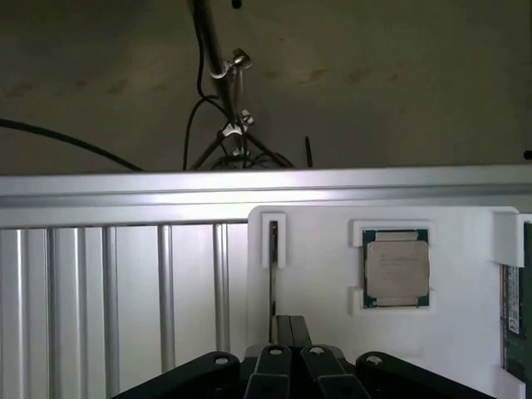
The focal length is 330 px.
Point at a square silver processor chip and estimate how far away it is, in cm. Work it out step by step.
Pixel: (396, 263)
Opposite edges: (396, 241), (397, 305)
Apparent size = sqrt((397 - 396)**2 + (305 - 241)**2) = 64 px
True size ~ 4.3 cm
Depth = focal length * true size / apparent size = 330 * 4.3 / 64 = 22.2 cm
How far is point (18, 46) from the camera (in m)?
1.093
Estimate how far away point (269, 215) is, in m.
0.206
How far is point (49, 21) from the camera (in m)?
1.101
